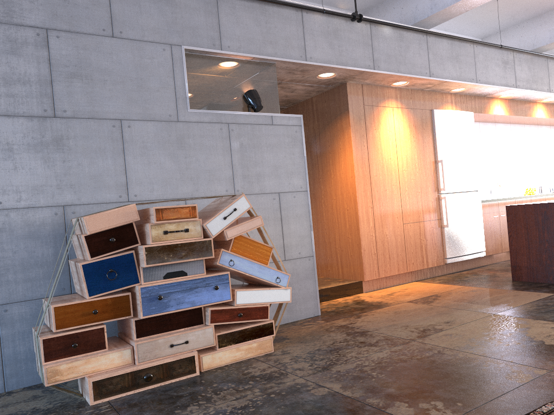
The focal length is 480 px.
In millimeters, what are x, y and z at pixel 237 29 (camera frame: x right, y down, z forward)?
(-587, -1853, 4704)

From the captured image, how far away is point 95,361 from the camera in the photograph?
3161 millimetres

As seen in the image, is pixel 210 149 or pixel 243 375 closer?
pixel 243 375

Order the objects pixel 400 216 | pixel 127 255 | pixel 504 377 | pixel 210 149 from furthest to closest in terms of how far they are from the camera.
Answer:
pixel 400 216, pixel 210 149, pixel 127 255, pixel 504 377

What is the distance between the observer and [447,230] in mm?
7029

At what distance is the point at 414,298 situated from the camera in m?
5.57

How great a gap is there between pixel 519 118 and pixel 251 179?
5988 millimetres

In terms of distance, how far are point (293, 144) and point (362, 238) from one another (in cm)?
177

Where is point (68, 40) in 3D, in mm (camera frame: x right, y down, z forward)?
(-1829, -1424, 3834)

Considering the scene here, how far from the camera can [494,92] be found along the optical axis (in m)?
7.49

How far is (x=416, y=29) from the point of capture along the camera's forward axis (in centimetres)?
603

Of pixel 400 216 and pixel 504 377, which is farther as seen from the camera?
pixel 400 216

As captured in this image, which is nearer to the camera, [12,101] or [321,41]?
[12,101]

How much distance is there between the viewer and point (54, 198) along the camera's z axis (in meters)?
3.73

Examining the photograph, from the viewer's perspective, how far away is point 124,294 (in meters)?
3.34

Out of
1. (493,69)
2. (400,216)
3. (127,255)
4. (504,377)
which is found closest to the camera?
(504,377)

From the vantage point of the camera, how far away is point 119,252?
11.2 feet

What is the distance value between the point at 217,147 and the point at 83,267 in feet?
5.88

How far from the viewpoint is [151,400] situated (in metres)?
3.05

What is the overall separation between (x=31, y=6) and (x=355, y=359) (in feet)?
12.0

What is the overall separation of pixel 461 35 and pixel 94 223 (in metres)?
7.45

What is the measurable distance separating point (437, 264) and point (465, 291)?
1.28m

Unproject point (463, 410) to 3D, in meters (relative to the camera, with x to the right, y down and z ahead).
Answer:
(0.87, 1.00, 2.50)
